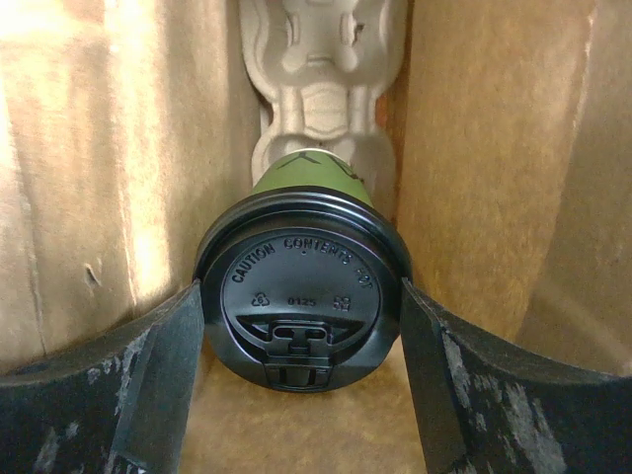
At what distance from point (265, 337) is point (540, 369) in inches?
3.73

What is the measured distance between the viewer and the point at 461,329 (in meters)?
0.10

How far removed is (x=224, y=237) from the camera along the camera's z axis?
5.32 inches

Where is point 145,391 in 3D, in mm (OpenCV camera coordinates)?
(-42, 37, 93)

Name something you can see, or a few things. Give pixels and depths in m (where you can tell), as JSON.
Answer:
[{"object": "pulp carrier", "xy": [321, 59]}, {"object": "takeout coffee", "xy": [302, 296], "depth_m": 0.135}, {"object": "paper bag", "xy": [79, 148]}]

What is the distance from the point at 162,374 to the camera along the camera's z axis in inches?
4.05

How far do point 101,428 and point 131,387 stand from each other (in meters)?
0.01

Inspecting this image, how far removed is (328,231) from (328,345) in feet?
0.14

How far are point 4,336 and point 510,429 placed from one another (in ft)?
0.34

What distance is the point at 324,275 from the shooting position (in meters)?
0.13

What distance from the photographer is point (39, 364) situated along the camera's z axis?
0.245ft

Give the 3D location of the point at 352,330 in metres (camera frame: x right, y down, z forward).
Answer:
(0.012, 0.033, 0.141)

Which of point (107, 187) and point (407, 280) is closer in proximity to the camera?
point (107, 187)

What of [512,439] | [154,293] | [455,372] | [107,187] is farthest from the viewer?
[154,293]

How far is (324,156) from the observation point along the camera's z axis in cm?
20.3

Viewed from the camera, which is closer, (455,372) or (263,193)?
(455,372)

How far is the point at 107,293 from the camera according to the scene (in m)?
0.11

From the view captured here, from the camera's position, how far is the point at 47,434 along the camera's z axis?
0.06 m
